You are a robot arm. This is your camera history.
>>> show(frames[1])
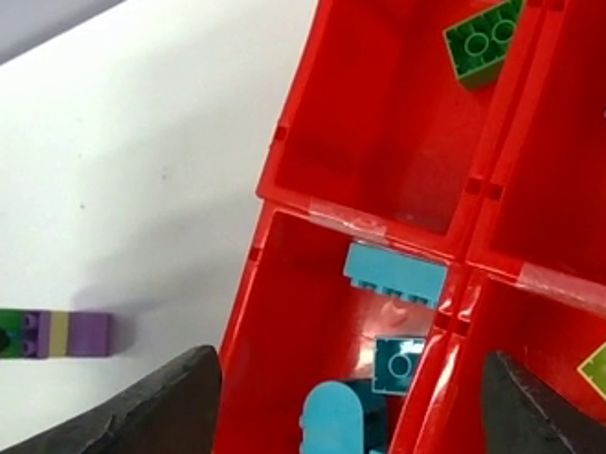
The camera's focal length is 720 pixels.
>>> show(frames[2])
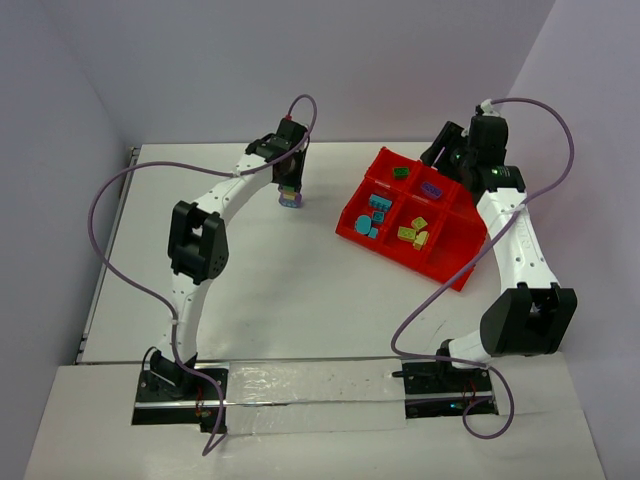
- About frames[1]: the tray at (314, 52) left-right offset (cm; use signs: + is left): +3
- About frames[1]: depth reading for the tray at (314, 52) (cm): 37
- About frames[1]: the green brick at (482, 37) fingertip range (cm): 29
